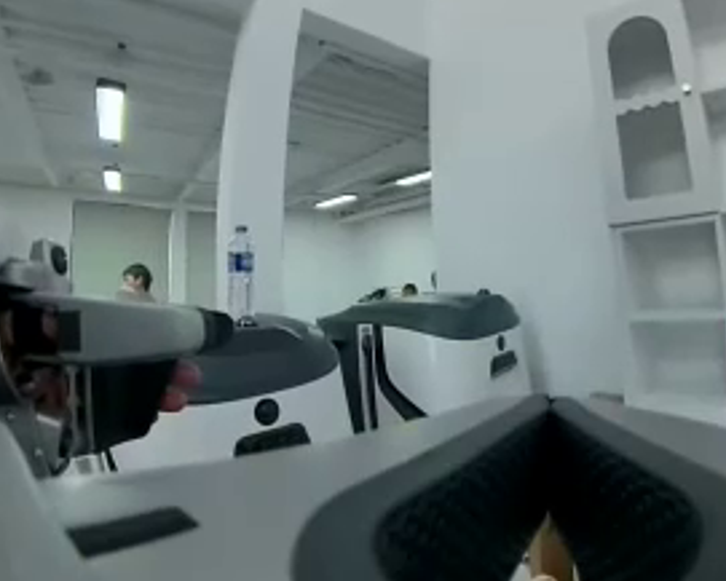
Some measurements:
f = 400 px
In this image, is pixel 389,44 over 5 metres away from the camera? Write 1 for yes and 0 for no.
0

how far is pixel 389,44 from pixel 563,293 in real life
163.7 centimetres.

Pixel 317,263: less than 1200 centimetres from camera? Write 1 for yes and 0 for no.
1

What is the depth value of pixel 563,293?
145.0 centimetres.

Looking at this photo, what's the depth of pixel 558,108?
137.6 centimetres.

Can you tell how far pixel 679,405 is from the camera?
86.0 centimetres.

